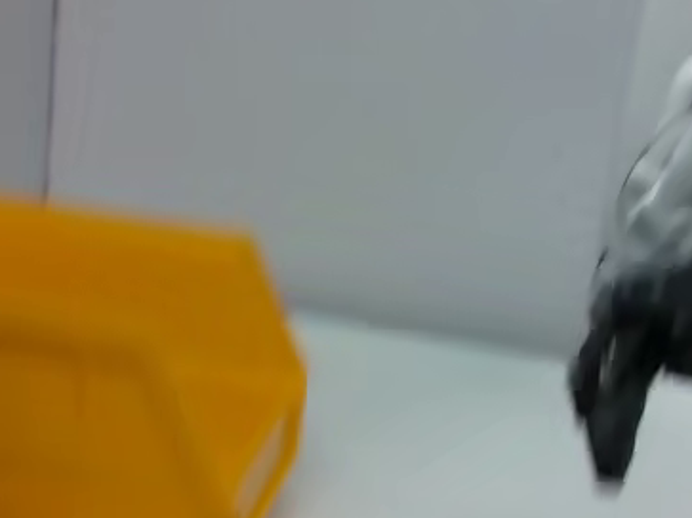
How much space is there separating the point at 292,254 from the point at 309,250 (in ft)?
0.04

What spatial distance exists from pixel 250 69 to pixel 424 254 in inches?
7.06

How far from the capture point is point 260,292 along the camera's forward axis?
518 mm

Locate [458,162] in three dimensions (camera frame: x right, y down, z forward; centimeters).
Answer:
(7.8, -6.7, 81.1)

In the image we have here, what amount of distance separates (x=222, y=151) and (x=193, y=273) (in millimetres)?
319

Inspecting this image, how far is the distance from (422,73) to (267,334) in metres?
0.33

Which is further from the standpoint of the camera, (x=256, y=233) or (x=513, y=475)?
(x=256, y=233)

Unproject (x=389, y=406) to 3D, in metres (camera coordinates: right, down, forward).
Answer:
(0.025, 0.085, 0.673)

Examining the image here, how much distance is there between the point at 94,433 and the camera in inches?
16.07

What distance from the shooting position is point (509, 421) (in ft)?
2.20

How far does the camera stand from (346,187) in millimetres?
822

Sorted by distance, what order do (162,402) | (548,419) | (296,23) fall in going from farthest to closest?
(296,23), (548,419), (162,402)

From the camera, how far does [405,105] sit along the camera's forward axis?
0.80m

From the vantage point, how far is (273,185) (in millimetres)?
827

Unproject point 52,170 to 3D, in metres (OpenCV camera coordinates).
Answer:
(-0.215, -0.065, 0.842)

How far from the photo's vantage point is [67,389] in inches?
15.93

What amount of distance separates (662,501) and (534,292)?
253mm

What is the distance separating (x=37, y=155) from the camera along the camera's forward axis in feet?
2.71

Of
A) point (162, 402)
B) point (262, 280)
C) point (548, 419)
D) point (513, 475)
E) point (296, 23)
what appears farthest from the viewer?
point (296, 23)

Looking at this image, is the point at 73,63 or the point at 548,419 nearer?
the point at 548,419

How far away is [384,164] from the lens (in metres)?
0.82

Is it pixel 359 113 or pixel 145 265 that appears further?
pixel 359 113

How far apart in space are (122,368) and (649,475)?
1.104 feet
